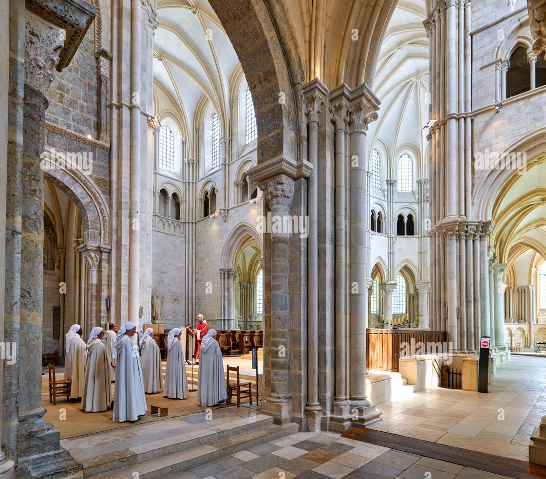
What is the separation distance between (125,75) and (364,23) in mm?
8548

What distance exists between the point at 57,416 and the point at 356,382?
5.02m

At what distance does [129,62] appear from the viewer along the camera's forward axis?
41.7ft

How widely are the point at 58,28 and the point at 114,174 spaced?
31.4ft

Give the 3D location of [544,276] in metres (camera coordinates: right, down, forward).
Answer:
(20.96, 2.89, 28.96)

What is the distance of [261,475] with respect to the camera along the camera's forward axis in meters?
4.33

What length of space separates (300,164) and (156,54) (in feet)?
64.8

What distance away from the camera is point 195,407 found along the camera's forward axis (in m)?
7.00

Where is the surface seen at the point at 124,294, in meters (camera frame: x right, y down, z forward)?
(-4.56, 1.71, 11.88)

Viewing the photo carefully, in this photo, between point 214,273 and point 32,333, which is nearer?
point 32,333

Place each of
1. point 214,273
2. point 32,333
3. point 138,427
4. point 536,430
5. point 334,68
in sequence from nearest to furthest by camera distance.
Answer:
point 32,333
point 536,430
point 138,427
point 334,68
point 214,273

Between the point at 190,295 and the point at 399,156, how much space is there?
1861 cm

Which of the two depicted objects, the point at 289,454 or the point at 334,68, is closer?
the point at 289,454

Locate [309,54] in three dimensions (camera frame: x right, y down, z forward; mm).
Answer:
(658, -3357, 7013)

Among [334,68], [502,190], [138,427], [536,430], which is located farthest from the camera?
[502,190]

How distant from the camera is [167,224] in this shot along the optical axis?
24941 mm

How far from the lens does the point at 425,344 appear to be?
11.3m

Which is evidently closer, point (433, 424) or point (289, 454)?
point (289, 454)

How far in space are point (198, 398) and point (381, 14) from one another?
7.87 m

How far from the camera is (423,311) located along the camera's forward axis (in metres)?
26.9

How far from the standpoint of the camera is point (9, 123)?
2.77 meters

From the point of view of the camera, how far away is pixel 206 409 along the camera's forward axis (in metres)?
6.80

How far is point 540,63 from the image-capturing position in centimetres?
1279
